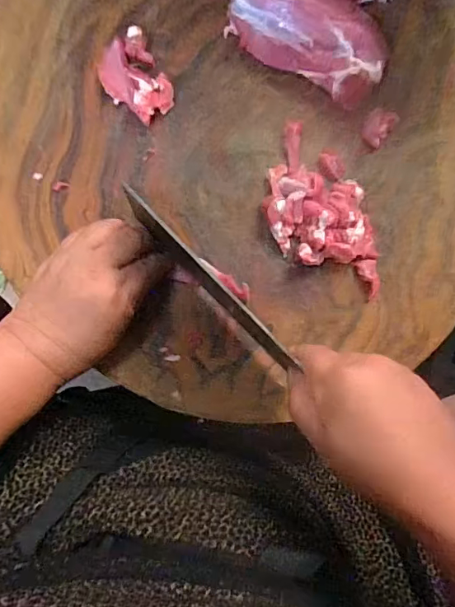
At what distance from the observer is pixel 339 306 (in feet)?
1.33

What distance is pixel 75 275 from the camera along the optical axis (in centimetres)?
31.6

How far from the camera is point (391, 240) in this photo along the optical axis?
1.355 ft

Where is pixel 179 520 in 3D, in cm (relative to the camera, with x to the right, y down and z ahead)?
(-3.2, 14.3, 29.2)

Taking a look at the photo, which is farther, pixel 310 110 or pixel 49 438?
pixel 310 110

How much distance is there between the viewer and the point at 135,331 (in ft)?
1.26

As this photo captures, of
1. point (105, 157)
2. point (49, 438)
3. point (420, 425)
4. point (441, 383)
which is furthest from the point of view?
point (441, 383)

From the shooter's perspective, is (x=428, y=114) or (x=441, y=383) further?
(x=441, y=383)

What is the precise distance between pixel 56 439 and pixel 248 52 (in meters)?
0.35

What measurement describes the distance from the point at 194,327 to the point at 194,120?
17.3 centimetres

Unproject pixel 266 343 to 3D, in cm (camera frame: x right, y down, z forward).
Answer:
(3.4, 3.5, 39.5)

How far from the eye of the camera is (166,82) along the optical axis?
15.50 inches

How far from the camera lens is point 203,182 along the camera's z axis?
40.5cm

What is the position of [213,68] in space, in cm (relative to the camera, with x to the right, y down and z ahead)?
(-1.2, -19.6, 41.3)

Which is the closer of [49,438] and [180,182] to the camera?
[49,438]

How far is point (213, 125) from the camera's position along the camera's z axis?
40.9 centimetres

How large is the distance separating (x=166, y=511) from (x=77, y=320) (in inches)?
5.55

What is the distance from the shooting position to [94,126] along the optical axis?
39.9 centimetres

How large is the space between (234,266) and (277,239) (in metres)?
0.04

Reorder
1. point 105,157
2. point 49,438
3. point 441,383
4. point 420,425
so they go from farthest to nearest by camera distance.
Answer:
1. point 441,383
2. point 105,157
3. point 49,438
4. point 420,425

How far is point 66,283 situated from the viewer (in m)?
0.32

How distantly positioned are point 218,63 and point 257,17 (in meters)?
0.05

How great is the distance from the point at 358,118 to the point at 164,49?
0.17 meters
